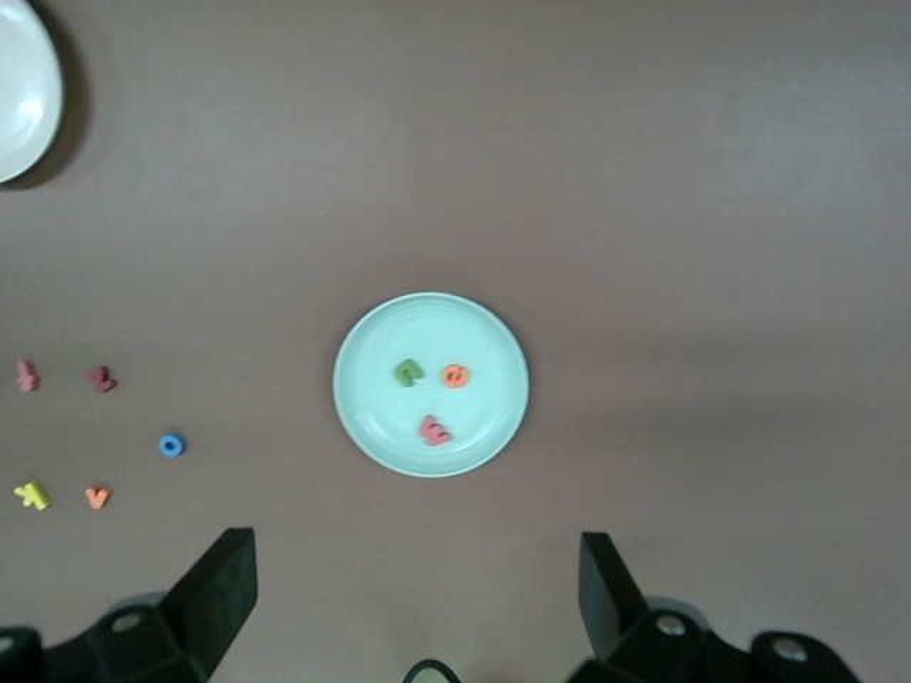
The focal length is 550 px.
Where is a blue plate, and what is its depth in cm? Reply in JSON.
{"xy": [409, 409], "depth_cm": 59.5}
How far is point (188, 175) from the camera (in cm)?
55.3
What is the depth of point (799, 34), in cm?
51.1
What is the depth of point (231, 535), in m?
0.143
